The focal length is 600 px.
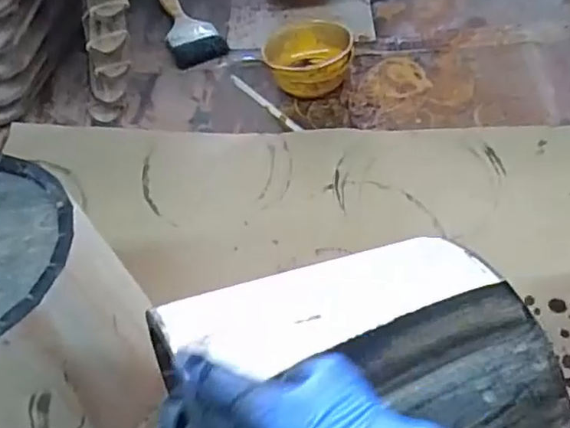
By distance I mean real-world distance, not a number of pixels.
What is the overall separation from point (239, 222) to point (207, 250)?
49mm

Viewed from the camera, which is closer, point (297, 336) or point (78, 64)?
point (297, 336)

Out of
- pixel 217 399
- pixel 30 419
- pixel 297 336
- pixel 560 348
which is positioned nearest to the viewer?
pixel 217 399

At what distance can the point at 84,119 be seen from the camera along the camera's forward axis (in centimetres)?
77.9

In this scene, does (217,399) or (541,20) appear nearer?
(217,399)

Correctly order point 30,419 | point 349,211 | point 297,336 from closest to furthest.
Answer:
point 297,336 → point 30,419 → point 349,211

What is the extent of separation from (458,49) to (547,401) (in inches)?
23.06

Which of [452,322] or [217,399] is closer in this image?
[217,399]

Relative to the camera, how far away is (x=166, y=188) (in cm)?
70.6

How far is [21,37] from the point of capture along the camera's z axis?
0.721m

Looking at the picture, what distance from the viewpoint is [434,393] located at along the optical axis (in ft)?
1.042

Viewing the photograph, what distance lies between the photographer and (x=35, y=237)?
0.438 meters

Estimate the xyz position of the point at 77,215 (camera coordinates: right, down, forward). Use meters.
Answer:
(-0.154, 0.001, 0.450)

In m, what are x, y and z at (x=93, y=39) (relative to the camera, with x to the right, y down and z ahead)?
(-0.224, -0.205, 0.706)

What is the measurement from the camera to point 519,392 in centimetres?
33.5

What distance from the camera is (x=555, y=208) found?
2.147ft

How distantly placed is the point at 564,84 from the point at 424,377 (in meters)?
0.586

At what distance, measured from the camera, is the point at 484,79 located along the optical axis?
78.0cm

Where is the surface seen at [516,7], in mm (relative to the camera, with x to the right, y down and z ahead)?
(344, -307, 880)

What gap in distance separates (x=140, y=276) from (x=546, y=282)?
418 mm

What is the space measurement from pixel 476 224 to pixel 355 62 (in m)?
0.299

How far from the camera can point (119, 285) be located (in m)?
0.501

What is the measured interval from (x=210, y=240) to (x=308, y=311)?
0.338m
